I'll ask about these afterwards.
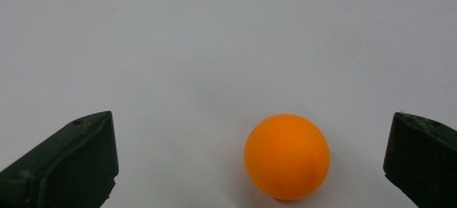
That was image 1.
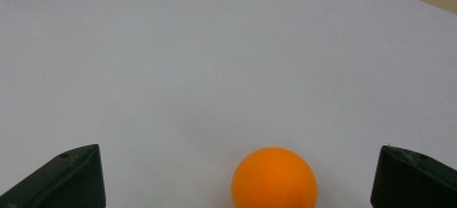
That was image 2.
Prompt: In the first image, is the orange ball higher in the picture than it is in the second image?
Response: yes

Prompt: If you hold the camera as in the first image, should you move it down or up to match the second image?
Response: up

